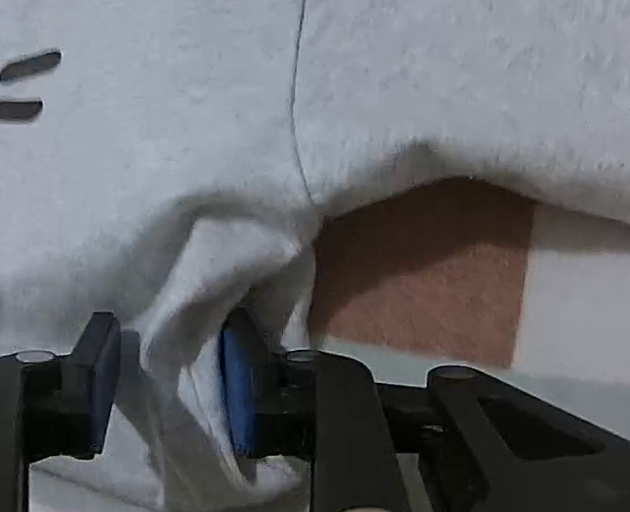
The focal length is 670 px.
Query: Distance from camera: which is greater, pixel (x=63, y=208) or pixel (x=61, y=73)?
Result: I think pixel (x=61, y=73).
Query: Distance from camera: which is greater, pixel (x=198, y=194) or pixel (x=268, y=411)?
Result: I think pixel (x=198, y=194).
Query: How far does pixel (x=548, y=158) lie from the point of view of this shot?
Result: It's 6 in away.
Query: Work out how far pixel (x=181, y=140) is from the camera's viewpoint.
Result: Depth: 7 in.
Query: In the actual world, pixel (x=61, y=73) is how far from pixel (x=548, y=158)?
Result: Estimated: 6 in.
